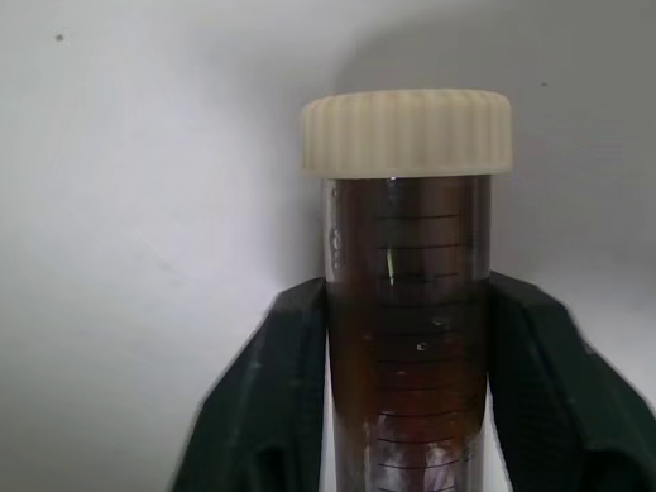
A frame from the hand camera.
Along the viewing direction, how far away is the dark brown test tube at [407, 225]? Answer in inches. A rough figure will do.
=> About 3 inches
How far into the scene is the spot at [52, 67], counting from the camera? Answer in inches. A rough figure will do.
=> About 4 inches
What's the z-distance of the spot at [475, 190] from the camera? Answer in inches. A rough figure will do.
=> About 3 inches
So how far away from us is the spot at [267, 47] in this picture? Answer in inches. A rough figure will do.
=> About 4 inches
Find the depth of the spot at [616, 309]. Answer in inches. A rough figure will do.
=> About 4 inches
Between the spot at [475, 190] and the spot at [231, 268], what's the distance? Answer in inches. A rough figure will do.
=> About 2 inches
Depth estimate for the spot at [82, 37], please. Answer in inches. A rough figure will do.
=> About 4 inches
